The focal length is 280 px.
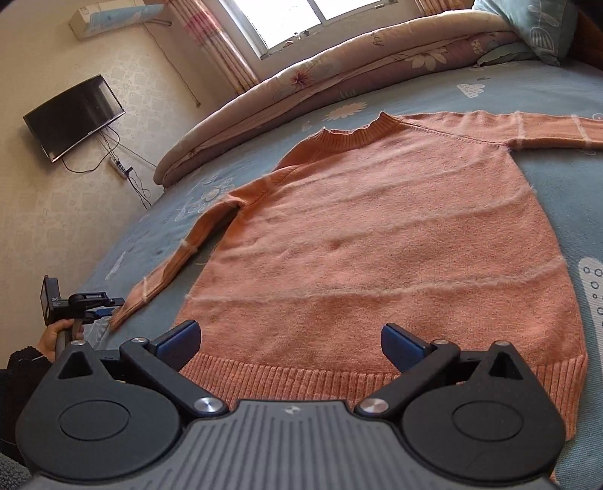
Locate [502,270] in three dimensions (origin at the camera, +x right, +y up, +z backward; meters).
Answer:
(0.176, -0.009, -0.187)

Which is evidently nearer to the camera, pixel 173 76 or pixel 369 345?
pixel 369 345

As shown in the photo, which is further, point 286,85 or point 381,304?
point 286,85

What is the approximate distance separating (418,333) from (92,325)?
0.767 metres

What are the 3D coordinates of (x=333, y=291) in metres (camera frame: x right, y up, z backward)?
(0.040, -0.032, -0.268)

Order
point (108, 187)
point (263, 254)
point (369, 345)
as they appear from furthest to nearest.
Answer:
point (108, 187) → point (263, 254) → point (369, 345)

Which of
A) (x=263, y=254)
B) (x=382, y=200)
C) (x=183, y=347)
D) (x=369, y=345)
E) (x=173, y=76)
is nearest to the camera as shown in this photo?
(x=183, y=347)

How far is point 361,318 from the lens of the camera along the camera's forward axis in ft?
0.776

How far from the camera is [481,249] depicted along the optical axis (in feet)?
0.699

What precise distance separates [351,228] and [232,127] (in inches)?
40.73

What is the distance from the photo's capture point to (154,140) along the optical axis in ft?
6.566

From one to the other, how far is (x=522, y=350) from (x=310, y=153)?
1.728 feet

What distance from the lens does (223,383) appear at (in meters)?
0.260

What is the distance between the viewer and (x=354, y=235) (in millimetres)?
321

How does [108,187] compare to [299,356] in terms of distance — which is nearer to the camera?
[299,356]

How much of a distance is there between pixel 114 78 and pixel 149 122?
0.549 metres

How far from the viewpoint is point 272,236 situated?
0.418 metres

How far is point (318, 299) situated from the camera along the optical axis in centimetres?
27.1

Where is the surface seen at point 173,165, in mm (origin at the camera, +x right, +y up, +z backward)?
(-645, 510, -1378)

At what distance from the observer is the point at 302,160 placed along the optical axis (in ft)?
1.864

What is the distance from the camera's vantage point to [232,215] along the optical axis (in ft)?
1.727

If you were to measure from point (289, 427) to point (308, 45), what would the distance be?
279.7 cm

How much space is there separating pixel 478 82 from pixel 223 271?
74.9cm
